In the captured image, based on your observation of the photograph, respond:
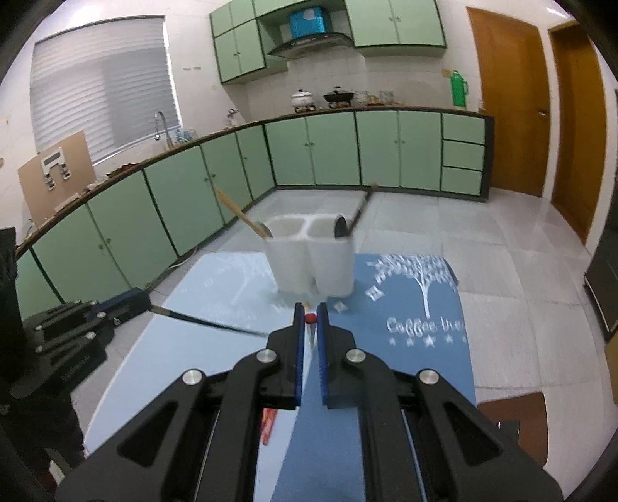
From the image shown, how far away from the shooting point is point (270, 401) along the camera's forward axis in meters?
0.065

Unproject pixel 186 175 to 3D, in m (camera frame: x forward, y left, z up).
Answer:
(1.446, 0.867, 0.544)

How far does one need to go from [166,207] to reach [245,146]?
971mm

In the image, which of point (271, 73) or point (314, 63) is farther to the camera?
point (271, 73)

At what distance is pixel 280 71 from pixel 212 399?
298.1cm

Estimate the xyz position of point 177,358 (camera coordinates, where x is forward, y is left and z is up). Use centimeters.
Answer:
(33.0, 22.6, -18.1)

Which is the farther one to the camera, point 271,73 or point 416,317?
point 271,73

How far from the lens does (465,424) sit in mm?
43

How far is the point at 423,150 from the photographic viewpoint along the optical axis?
166.8cm

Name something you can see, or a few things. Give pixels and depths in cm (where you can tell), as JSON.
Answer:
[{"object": "red-ended stick", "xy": [269, 425], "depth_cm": 23.0}, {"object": "blue mat", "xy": [406, 367]}, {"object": "black chopstick", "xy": [209, 323]}]

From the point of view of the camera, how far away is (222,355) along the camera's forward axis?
0.332 m

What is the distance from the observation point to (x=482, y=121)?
1.270 metres

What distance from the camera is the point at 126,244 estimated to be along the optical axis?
112.8cm

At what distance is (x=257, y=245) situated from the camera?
5.272ft

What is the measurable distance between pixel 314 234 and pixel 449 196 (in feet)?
6.319

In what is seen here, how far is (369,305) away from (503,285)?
1.068 metres

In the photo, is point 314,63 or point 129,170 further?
point 314,63

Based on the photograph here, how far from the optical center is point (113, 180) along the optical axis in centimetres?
97.3
